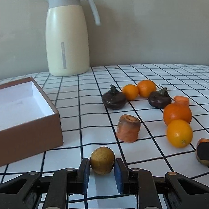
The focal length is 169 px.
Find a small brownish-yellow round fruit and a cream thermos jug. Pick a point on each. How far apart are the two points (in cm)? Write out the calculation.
Small brownish-yellow round fruit: at (102, 160), depth ~ 14.1 cm
Cream thermos jug: at (67, 35), depth ~ 42.8 cm
Gap in the image plane ~ 29.2 cm
Depth gap = 42.8 - 14.1 = 28.7 cm
Straight-line distance = sqrt(gap in the image plane**2 + depth gap**2) = sqrt(29.2**2 + 28.7**2) = 40.9 cm
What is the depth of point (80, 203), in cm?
13.9
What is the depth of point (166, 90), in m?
0.29
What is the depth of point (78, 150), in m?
0.20
